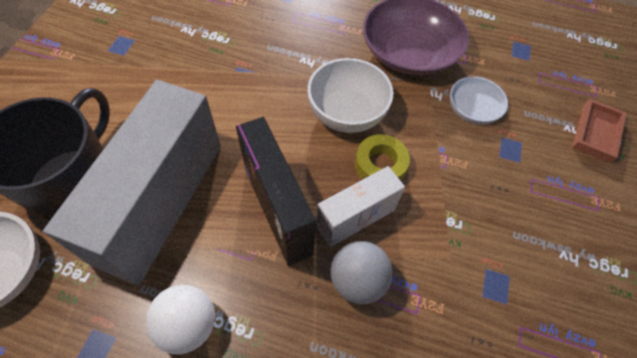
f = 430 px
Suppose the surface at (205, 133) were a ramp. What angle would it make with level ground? About 90 degrees.
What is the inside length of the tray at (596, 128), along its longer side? About 66 millimeters.
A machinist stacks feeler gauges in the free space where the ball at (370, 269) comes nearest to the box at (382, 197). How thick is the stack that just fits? About 15 millimeters.
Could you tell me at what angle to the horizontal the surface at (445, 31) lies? About 41 degrees.
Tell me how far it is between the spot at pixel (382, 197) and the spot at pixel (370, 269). About 73 millimeters.
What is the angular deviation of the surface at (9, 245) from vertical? About 59 degrees.
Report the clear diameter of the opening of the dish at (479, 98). About 67 millimeters.
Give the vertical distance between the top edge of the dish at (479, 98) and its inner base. About 9 millimeters.
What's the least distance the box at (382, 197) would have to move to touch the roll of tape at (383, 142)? About 5 millimeters.
